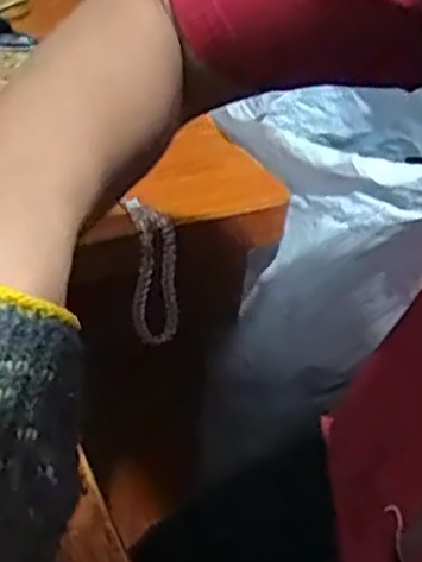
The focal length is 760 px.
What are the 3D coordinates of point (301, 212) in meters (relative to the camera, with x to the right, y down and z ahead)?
(0.059, -0.045, 0.520)

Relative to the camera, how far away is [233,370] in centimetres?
60.8

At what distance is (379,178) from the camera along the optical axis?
1.549ft

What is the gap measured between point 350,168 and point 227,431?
25.7 centimetres

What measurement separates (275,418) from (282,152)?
219 millimetres

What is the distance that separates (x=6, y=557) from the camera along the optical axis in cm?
15.0

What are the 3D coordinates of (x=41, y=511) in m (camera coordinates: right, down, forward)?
(-0.036, 0.049, 0.157)

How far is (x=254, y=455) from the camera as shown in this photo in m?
0.639

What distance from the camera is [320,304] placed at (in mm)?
530

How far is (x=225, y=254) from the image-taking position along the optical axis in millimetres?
535

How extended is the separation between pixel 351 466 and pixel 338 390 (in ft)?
0.748

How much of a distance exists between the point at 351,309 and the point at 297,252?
59 millimetres

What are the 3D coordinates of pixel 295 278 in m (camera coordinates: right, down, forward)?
(0.056, -0.001, 0.519)

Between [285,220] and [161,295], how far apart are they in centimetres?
10.4

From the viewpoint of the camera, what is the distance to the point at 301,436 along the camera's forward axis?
0.622m

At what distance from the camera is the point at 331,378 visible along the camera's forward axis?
0.583 metres

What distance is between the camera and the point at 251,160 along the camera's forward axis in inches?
21.09

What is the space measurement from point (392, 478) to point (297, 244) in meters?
0.220
